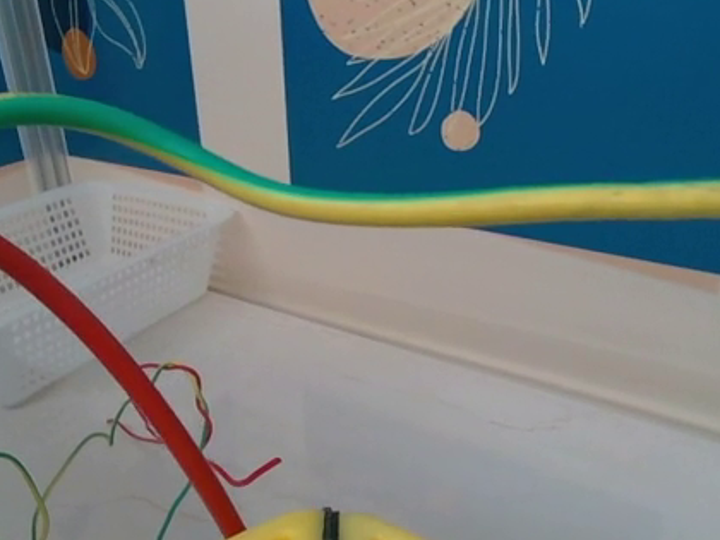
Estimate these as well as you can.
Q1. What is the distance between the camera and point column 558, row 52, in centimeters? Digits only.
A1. 53.6

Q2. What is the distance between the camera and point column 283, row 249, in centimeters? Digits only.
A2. 75.9

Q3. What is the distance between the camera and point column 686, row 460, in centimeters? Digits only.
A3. 52.4

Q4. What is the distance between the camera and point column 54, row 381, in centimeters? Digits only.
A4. 61.6

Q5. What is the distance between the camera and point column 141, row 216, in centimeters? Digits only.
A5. 83.5

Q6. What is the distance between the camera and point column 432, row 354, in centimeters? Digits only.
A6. 69.8

